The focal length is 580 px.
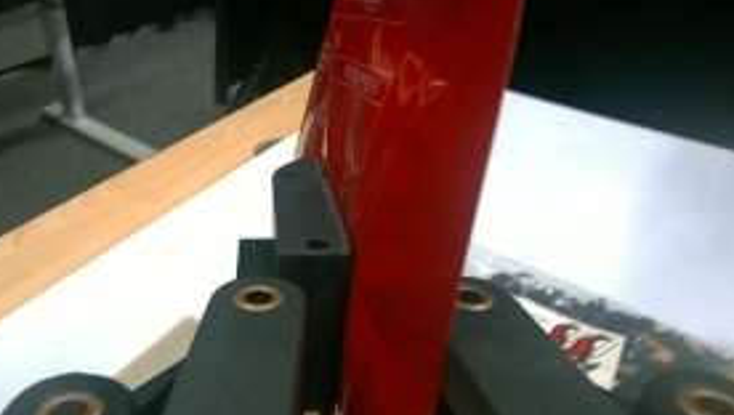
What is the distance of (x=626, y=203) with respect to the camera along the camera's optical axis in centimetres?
48.6

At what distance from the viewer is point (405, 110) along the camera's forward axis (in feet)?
0.24

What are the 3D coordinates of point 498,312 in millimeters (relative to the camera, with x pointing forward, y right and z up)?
(81, 18, -14)

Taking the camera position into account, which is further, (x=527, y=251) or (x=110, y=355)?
(x=527, y=251)

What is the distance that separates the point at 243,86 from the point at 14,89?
1.02 m

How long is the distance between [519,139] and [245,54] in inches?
46.63

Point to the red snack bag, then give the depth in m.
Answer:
(410, 166), 0.070 m

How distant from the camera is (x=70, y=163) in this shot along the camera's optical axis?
5.385ft

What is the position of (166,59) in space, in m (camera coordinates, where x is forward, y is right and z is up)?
(2.337, -0.837, 0.615)

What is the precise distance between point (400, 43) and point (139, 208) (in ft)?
1.29

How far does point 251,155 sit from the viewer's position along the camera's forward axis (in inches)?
20.18

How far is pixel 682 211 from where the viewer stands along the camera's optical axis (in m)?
0.48

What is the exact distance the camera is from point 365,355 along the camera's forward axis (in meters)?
0.08

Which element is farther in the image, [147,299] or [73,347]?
[147,299]

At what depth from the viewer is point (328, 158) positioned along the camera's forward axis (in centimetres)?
11.5

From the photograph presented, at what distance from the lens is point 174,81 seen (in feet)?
7.10

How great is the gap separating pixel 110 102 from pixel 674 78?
1799 mm
